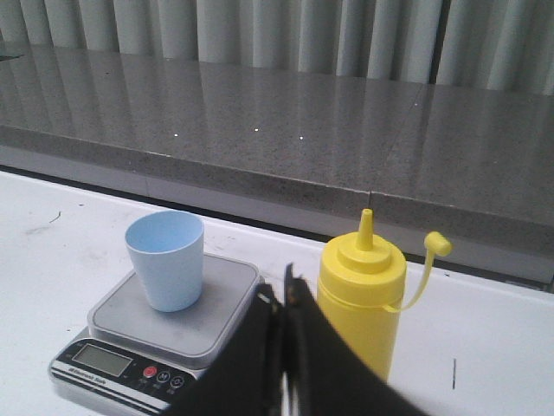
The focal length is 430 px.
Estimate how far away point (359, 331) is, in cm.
30.9
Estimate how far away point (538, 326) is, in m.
0.469
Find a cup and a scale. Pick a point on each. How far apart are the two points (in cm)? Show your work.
Cup: at (164, 240), depth ~ 43.4 cm
Scale: at (137, 354), depth ~ 40.1 cm
Difference in the image plane ~ 10.5 cm
Depth difference = 43.4 - 40.1 = 3.3 cm
Straight-line distance = sqrt(difference in the image plane**2 + depth difference**2) = sqrt(10.5**2 + 3.3**2) = 11.0 cm
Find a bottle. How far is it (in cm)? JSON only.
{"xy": [362, 269], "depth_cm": 29.1}
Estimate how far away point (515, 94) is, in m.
0.951
